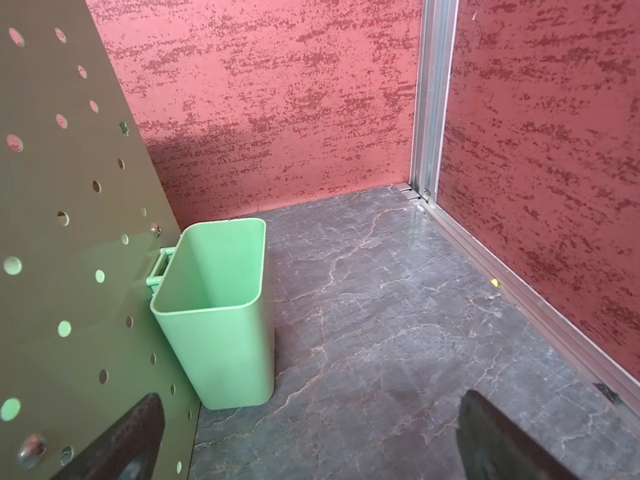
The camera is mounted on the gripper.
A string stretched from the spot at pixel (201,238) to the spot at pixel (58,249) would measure 11.2 centimetres.
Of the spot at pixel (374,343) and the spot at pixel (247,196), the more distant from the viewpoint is the spot at pixel (247,196).
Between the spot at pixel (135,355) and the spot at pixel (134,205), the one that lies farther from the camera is the spot at pixel (134,205).
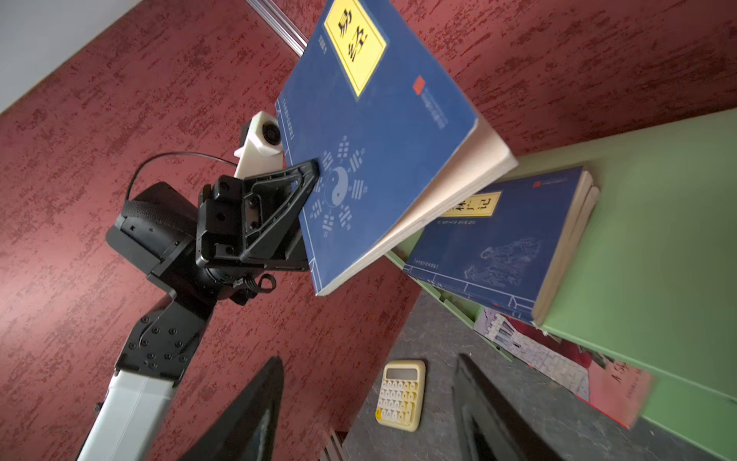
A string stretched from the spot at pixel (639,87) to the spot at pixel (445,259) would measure 38.1 centimetres.
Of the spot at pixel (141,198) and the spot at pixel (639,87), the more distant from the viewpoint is the spot at pixel (639,87).
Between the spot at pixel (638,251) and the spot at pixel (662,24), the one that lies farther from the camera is the spot at pixel (662,24).
